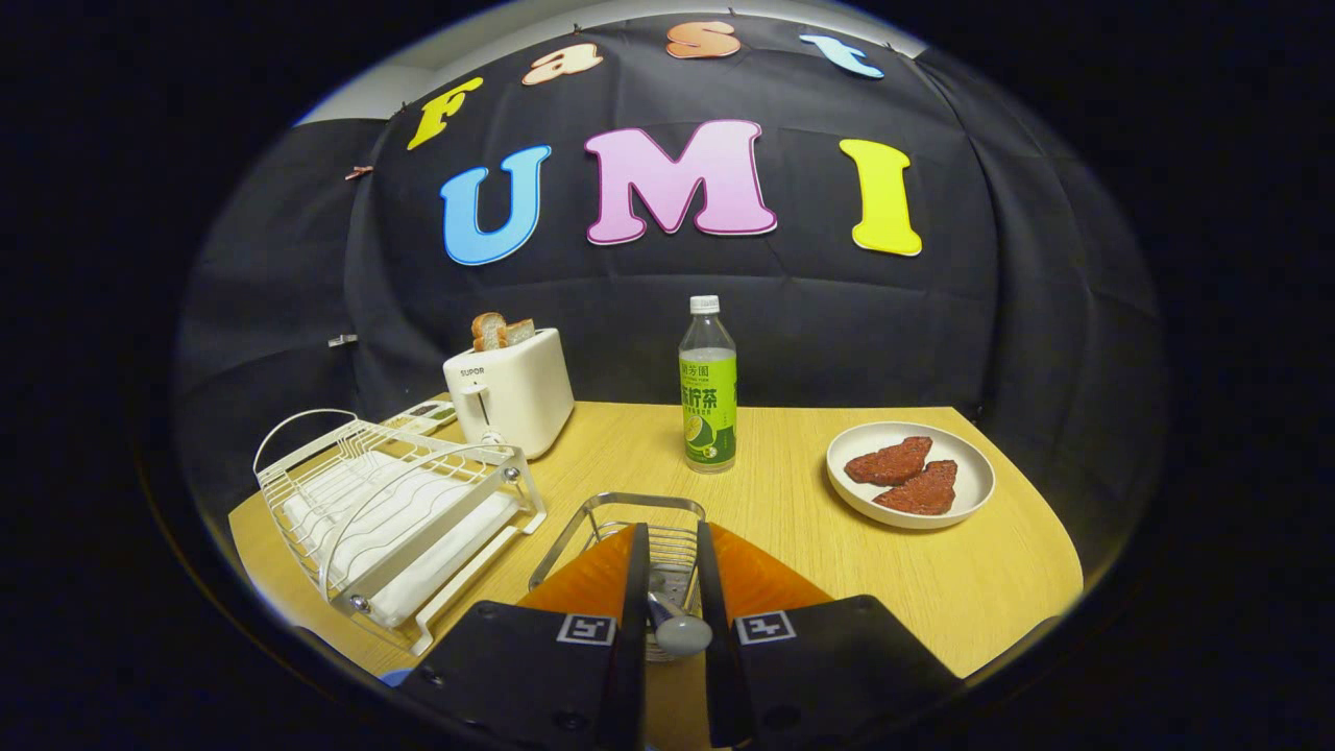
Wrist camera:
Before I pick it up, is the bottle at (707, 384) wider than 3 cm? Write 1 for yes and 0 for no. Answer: 1
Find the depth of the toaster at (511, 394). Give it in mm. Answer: about 368 mm
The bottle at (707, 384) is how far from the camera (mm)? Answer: about 331 mm
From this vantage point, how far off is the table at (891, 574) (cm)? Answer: about 18.9 cm
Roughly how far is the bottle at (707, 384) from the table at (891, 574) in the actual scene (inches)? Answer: about 10.3 in
